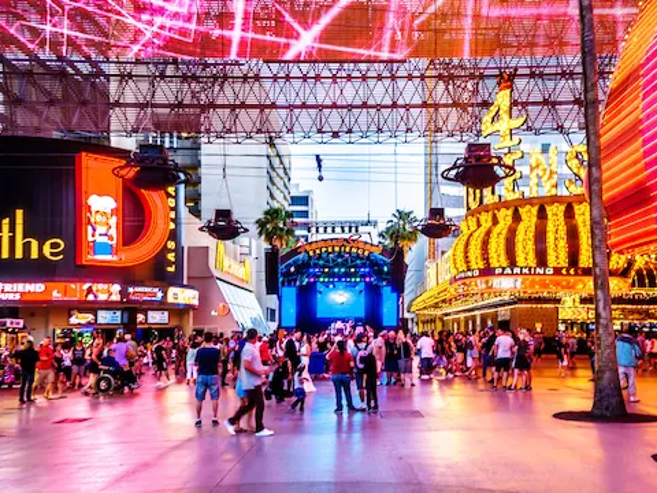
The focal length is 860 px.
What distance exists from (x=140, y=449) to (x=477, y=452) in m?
4.81

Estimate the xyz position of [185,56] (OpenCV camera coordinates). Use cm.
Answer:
(-518, -688, 3142)

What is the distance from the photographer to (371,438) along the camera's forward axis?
1292 cm

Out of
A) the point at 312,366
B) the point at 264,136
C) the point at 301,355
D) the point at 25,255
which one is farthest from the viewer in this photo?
the point at 25,255

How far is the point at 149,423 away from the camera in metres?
16.1

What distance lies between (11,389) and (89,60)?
13879mm

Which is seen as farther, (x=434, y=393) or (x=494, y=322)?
(x=494, y=322)

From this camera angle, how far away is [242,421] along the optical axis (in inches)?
615

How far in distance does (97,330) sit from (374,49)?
2056cm

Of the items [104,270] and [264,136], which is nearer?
[264,136]

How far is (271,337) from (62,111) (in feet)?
48.8

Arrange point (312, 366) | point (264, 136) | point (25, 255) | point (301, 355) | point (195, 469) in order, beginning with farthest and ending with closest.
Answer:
point (25, 255)
point (264, 136)
point (312, 366)
point (301, 355)
point (195, 469)

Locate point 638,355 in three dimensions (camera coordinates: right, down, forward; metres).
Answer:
(6.96, 2.45, 18.96)

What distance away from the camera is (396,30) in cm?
3085

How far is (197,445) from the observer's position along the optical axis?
12783mm

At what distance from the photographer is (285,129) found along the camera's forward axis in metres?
38.7

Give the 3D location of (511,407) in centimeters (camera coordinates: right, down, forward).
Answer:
(377, 332, 1754)

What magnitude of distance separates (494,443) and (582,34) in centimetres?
783

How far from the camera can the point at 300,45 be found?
104ft

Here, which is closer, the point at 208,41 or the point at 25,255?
the point at 208,41

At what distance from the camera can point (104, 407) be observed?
66.3 ft

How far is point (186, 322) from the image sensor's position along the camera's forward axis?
179 ft

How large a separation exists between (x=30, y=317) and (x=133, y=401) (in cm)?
2575
